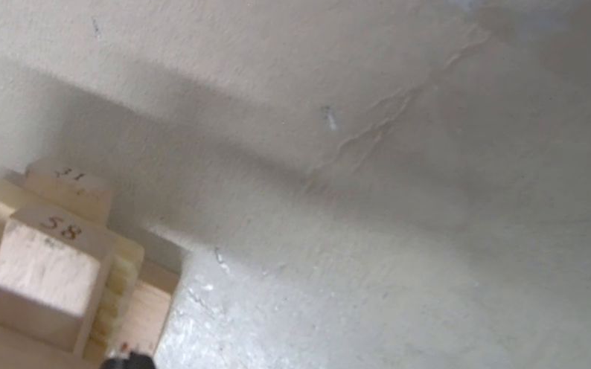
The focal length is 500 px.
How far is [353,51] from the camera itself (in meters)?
0.16

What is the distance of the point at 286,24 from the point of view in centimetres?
15.3

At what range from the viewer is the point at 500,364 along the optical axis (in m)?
0.17

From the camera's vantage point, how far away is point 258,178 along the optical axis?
16.3cm

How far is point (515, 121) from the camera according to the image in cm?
16.1

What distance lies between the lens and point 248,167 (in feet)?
0.53

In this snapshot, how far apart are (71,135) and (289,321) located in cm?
9.0

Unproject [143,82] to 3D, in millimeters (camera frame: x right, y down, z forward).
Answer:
(-48, -30, 155)

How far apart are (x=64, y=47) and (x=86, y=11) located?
14 millimetres

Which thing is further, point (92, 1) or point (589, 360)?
point (589, 360)

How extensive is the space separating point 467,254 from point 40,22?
146mm

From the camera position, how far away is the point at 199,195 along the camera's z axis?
0.16 m

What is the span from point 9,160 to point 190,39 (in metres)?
0.08

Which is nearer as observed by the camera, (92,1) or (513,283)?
(92,1)

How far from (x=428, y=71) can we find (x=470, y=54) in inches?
0.43

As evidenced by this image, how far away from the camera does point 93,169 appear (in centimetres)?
16.1

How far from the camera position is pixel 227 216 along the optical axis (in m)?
0.17

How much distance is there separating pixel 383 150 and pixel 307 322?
55mm

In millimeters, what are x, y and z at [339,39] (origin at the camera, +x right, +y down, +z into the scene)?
(12, -40, 155)

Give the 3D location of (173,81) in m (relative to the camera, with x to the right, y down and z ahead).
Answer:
(-0.038, -0.030, 0.156)
